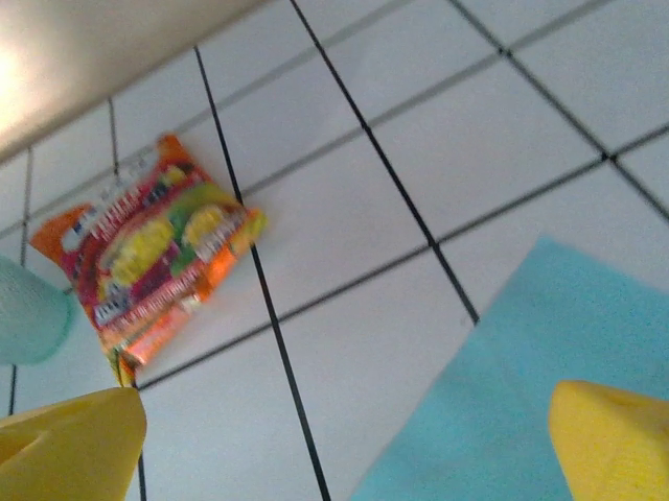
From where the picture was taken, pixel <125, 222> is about 26.9 centimetres away.
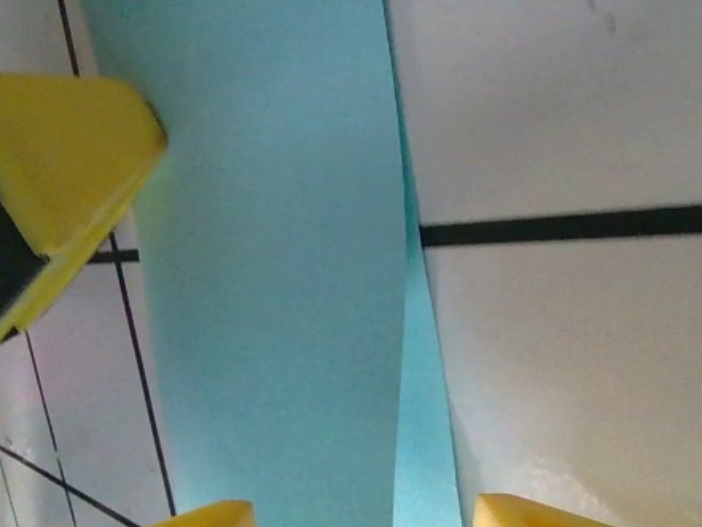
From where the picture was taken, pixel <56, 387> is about 25.2 centimetres away.
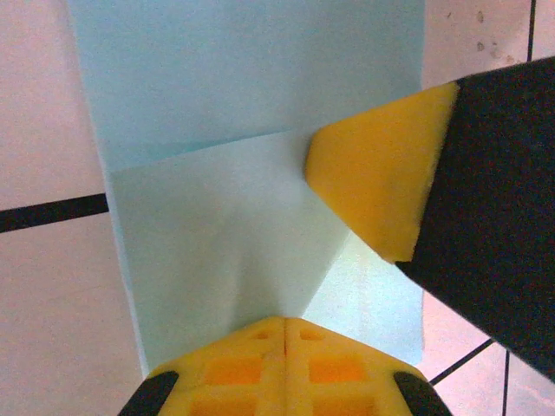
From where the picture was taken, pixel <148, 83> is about 7.0 centimetres away.
